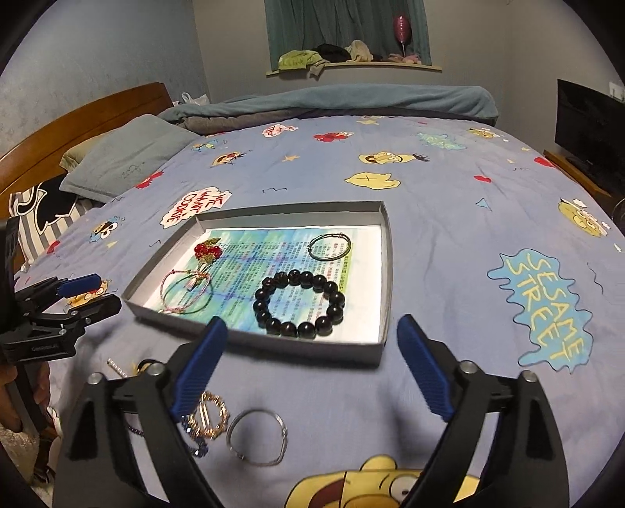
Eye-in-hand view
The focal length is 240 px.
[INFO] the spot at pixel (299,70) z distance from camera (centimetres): 171.2
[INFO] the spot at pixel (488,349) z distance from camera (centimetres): 14.7
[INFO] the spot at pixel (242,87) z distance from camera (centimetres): 186.9
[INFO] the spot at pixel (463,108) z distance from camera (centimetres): 77.0
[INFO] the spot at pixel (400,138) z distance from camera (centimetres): 60.6
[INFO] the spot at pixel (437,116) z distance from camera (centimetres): 83.9
